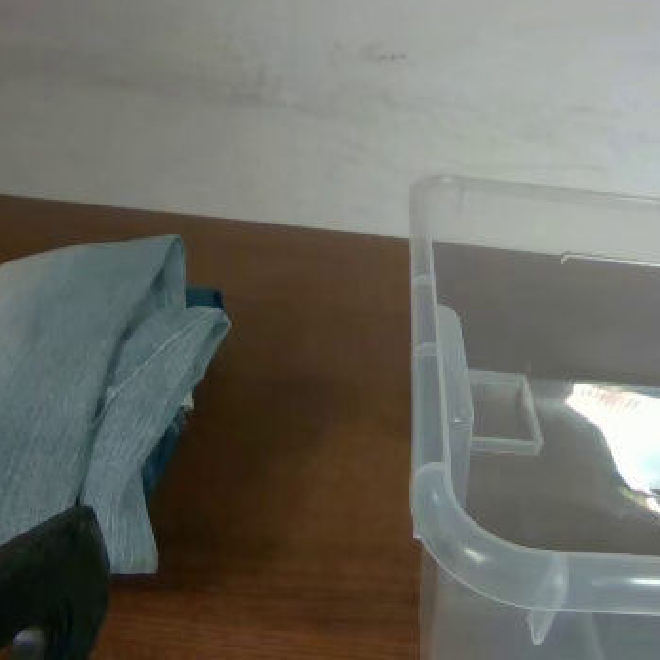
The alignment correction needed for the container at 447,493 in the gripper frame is 1.0 cm to the right and 3.4 cm down.
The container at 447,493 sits 5.9 cm from the gripper's fingertips.
